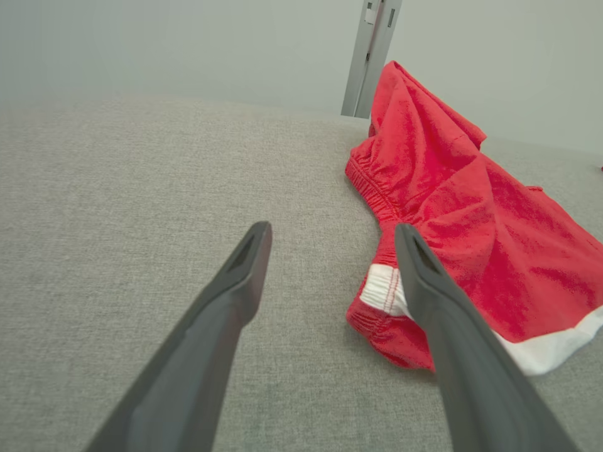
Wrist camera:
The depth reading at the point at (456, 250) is 17.6 cm.
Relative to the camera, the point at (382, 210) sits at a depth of 25.0 cm.
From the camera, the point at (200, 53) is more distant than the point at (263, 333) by 48.2 cm.
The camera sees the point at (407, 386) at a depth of 17.0 cm.
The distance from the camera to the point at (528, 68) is 69.2 cm.
